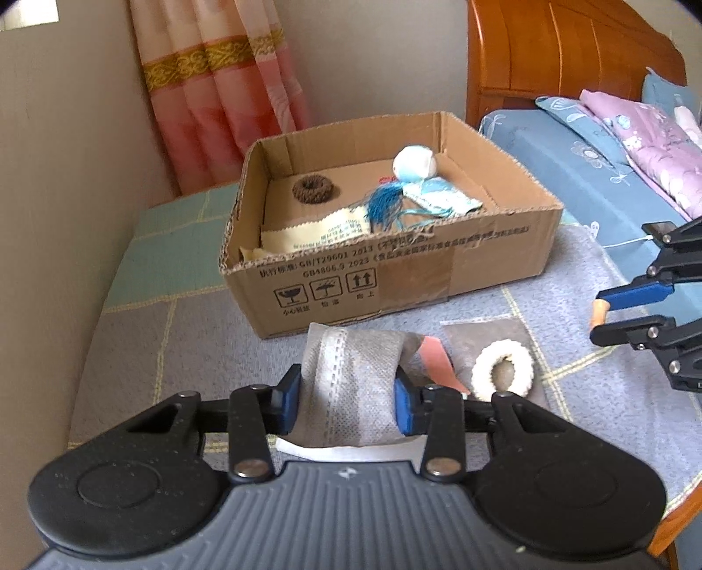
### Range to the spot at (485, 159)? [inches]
11.9 inches

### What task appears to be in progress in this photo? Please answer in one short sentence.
A gripper appears to be handling a grey fabric item in front of an open box, possibly to sort or pack small items.

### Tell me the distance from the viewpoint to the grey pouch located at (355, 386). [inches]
5.3 inches

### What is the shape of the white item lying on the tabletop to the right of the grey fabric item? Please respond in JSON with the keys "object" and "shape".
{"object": "white item", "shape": "ring"}

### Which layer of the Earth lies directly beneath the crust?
The mantle

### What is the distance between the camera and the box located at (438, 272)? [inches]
8.9 inches

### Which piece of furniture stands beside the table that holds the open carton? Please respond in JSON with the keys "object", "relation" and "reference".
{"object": "bed", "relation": "next to", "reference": "table"}

